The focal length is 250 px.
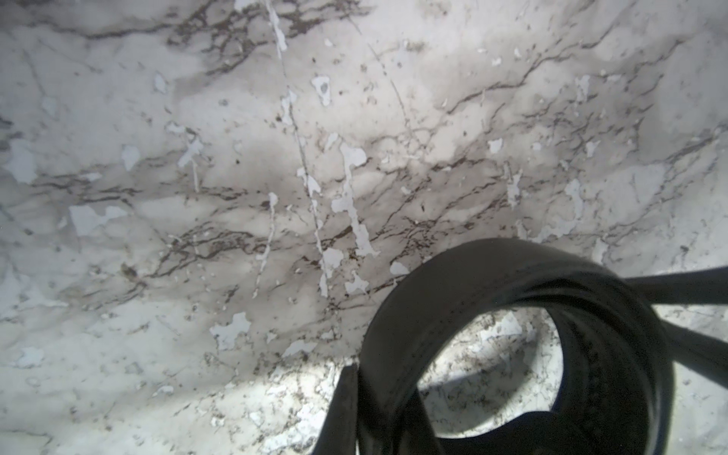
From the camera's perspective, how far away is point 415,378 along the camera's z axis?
66mm

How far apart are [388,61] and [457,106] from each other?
34 millimetres

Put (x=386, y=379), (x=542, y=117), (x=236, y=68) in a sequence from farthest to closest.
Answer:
(x=542, y=117), (x=236, y=68), (x=386, y=379)

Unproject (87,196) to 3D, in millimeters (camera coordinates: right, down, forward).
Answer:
(-98, -12, 89)

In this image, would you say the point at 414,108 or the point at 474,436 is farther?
the point at 474,436

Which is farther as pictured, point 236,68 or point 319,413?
point 319,413

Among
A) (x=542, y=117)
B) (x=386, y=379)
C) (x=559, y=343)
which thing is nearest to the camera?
(x=386, y=379)

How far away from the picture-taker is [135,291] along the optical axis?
96mm

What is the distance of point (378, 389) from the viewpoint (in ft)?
0.236

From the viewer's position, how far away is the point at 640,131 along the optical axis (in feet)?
0.416

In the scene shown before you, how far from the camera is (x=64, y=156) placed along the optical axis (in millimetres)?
86

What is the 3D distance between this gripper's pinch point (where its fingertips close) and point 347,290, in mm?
32

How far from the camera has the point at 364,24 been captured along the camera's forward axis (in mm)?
97

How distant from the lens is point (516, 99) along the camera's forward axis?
0.112 meters

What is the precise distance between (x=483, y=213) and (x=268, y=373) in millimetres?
117

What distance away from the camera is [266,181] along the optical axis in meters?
0.099

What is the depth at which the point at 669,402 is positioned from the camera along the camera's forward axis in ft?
0.314

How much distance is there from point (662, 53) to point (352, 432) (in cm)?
20.2

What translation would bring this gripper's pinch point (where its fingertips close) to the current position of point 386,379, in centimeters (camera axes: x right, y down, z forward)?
(0.5, -1.3, -2.5)

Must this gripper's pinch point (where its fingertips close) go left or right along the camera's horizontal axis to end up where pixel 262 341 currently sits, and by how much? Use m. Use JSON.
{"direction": "left", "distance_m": 0.045}

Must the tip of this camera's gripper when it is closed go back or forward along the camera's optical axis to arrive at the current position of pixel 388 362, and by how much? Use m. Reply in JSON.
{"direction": "back", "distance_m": 0.023}

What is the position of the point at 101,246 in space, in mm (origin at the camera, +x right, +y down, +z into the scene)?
(-96, 5, 92)

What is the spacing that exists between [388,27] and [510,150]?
7.1cm

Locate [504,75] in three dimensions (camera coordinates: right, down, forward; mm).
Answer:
(59, -63, 110)

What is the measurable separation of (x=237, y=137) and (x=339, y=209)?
0.148ft
